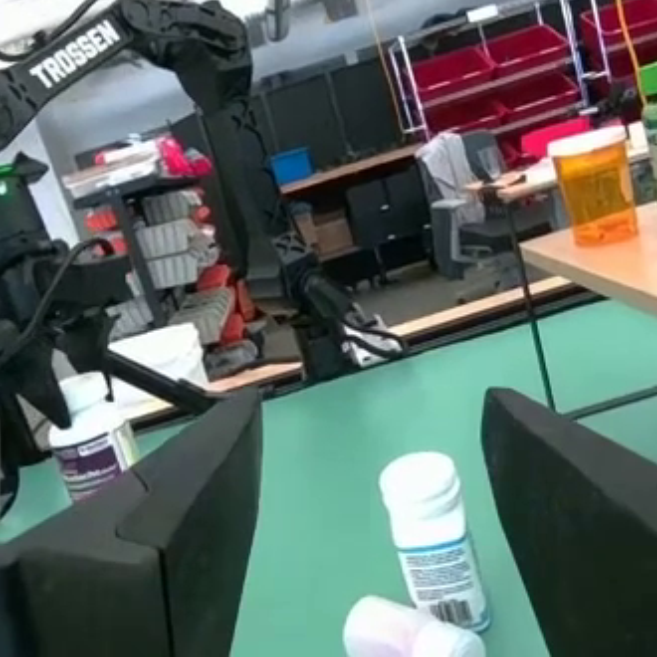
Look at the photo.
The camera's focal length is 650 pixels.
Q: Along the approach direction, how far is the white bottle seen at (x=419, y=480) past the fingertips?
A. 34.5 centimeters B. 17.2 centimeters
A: B. 17.2 centimeters
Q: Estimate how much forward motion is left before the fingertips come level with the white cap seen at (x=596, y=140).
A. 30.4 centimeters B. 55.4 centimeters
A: A. 30.4 centimeters
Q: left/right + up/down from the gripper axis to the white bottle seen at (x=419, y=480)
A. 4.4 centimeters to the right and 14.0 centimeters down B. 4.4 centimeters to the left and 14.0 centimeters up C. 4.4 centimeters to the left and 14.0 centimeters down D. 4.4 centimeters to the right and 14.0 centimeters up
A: A. 4.4 centimeters to the right and 14.0 centimeters down
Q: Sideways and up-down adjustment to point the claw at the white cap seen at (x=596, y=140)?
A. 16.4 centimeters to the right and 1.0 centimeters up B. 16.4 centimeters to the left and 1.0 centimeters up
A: A. 16.4 centimeters to the right and 1.0 centimeters up
